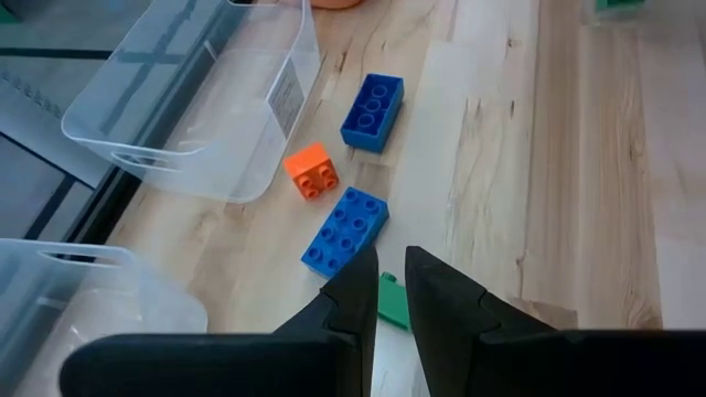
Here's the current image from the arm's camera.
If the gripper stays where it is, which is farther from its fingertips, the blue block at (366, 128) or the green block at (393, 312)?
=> the blue block
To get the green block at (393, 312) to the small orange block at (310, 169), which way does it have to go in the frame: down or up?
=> up
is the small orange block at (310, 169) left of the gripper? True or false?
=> true
